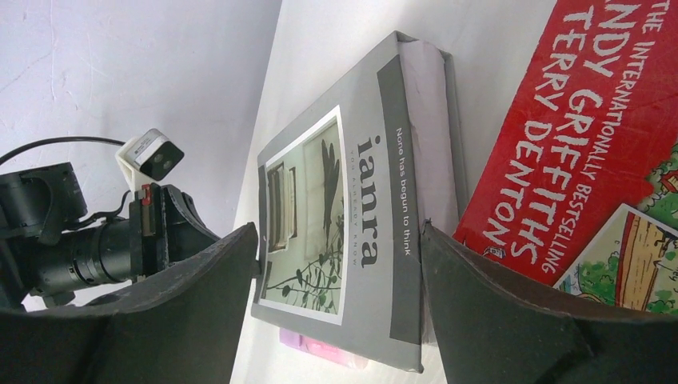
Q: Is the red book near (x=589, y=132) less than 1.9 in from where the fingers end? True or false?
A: False.
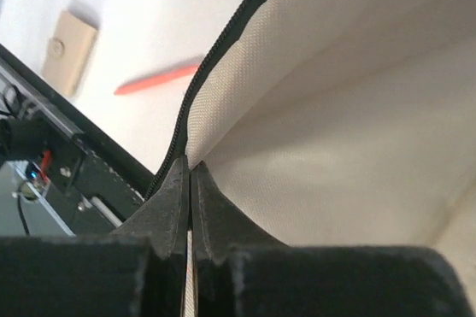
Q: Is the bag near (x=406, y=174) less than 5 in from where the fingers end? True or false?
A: False.
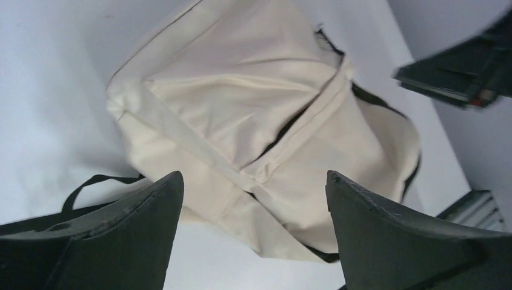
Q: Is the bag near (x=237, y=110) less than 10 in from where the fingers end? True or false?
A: True.
